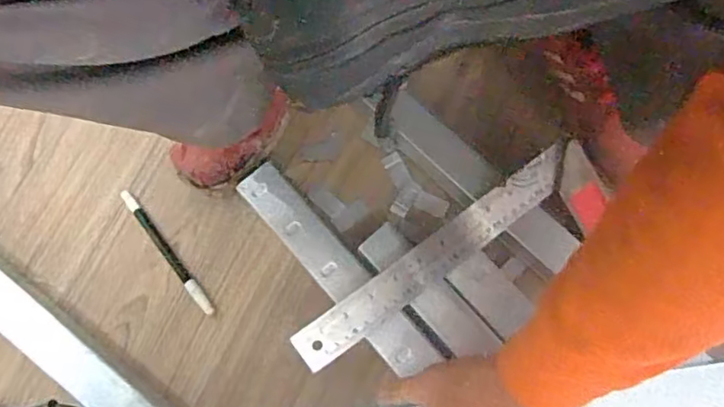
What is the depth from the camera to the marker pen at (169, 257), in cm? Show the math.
Opposite edges: (122, 191), (213, 314)
Physical size parallel to the image plane ≈ 14.3 cm
Size in the image = sqrt((213 - 122)^2 + (314 - 191)^2) = 153 px
Focal length ≈ 580 px
Distance from the camera = focal length * physical size / size in the image = 580 * 14.3 / 153 = 54.2 cm
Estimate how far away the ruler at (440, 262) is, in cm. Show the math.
Opposite edges: (300, 355), (559, 163)
Physical size parallel to the image plane ≈ 27.7 cm
Size in the image = sqrt((559 - 300)^2 + (355 - 163)^2) = 322 px
Distance from the camera = focal length * physical size / size in the image = 580 * 27.7 / 322 = 49.9 cm
